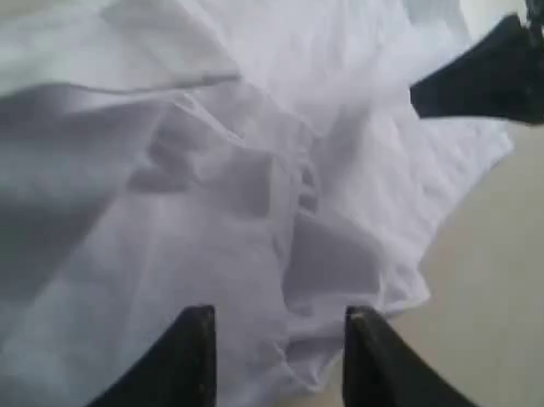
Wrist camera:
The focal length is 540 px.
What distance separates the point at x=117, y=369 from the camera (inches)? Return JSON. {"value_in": 7.8}
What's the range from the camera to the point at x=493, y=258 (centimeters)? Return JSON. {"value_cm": 41.0}
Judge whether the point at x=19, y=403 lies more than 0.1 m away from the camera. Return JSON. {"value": true}
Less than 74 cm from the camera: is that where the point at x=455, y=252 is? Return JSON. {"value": true}
